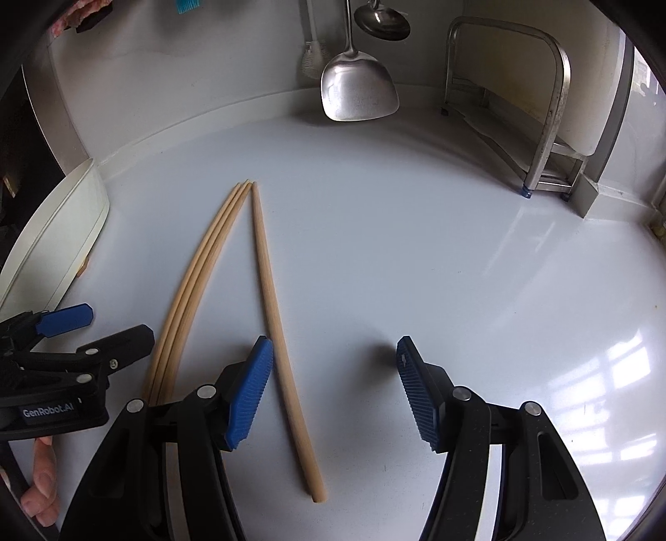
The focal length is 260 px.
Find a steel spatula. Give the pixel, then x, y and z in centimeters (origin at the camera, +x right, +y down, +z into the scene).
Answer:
[357,91], at (2.8, -22.5, 24.0)

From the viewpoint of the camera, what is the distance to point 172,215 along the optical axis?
0.209 meters

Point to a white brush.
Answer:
(314,54)

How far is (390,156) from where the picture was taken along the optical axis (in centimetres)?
22.8

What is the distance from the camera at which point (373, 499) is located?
0.083 m

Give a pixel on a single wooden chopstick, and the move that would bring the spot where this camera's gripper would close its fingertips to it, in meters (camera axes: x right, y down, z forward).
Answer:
[274,325], offset (-0.034, -0.013, 0.007)

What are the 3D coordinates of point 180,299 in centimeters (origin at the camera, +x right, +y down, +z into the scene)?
(-10.2, 1.2, 14.9)

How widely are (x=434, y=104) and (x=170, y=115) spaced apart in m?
0.428

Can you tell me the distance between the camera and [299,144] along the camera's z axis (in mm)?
258

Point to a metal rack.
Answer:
[545,108]

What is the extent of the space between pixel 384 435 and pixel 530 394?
0.084 m

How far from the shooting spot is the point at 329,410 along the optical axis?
0.361ft

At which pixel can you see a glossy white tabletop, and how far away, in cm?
[416, 249], 15.9 cm

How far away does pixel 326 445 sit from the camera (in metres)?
0.100

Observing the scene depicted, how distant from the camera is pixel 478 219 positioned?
6.74 inches

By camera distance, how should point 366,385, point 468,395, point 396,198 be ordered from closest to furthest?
point 468,395, point 366,385, point 396,198

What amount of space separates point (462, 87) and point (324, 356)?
0.407 meters

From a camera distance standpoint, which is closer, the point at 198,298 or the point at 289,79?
the point at 198,298

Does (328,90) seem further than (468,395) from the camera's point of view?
Yes

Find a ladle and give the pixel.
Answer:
[383, 23]

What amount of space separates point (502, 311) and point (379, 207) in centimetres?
11.3

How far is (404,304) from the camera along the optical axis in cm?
13.8

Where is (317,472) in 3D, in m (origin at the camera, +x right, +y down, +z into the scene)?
(-0.007, 0.086, 0.093)
